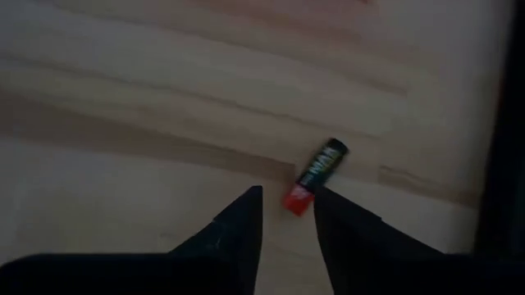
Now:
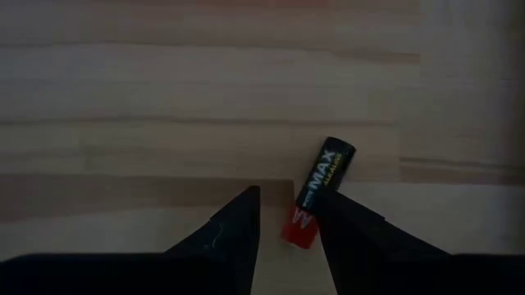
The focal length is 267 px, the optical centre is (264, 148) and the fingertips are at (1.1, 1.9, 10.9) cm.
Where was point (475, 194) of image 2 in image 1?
[428, 204]
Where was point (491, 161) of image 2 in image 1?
[445, 183]
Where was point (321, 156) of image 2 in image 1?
[323, 150]
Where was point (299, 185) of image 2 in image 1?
[300, 168]
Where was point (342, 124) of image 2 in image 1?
[340, 129]
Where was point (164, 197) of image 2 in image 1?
[194, 157]
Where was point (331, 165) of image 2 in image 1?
[330, 158]
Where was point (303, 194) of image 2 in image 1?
[302, 175]
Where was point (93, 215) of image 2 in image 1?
[135, 159]
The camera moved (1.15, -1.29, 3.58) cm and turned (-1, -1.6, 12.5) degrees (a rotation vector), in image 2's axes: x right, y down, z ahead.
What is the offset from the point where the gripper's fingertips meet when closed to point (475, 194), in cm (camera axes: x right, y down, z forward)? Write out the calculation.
Same point in image 1: (428, 204)
Lens distortion: small
With the camera's turn undone = (428, 204) rotated by (1, 1.6, -12.5) degrees = (446, 162)
Shift in y = 162 - 194 = -32 px
Pixels from centre = 162 - 148 = 14 px
Depth = (focal length * move down - pixels from centre * move ahead) / shift = (267 * (-1.29) - 14 * 3.58) / (-32) = (-344.43 - 50.12) / (-32) = -394.55 / (-32) = 12.3 cm
Right of the camera ≈ 9.9 cm
Down from the camera ≈ 2.2 cm
From the fingertips = (right, down, depth) - fingertips = (9.9, 2.2, 12.3) - (1.1, 1.9, 10.9) = (8.8, 0.3, 1.4) cm
Would closing now pinch that exact spot? no
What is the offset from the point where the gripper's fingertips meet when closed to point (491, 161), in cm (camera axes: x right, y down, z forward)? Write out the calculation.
Same point in image 1: (445, 183)
Lens distortion: small
With the camera's turn undone = (445, 183) rotated by (1, 1.6, -12.5) degrees = (459, 137)
Shift in x = 459 - 491 = -32 px
Pixels from centre = 459 - 264 = 195 px
Depth = (focal length * move right - pixels from centre * move ahead) / shift = (267 * 1.15 - 195 * 3.58) / (-32) = (307.05 - 698.1) / (-32) = -391.05 / (-32) = 12.2 cm
Right of the camera = (x - centre x) * depth / focal length = (491 - 264) * 12.2 / 267 = 10.4 cm
Down from the camera = (y - centre y) * depth / focal length = (161 - 148) * 12.2 / 267 = 0.6 cm
From the fingertips = (right, down, depth) - fingertips = (10.4, 0.6, 12.2) - (1.1, 1.9, 10.9) = (9.3, -1.3, 1.3) cm
Would closing now pinch that exact spot? no
